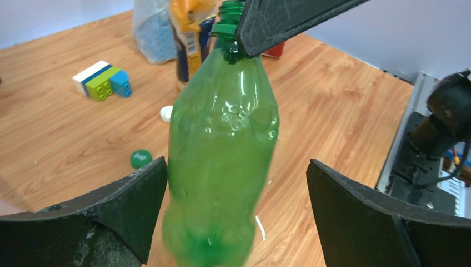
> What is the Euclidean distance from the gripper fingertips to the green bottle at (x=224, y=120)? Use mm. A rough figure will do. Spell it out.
forty-six millimetres
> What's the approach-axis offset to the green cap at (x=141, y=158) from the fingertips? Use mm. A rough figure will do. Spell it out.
one hundred eleven millimetres
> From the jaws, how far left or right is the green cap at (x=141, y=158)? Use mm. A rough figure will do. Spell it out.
left: one hundred forty-one millimetres
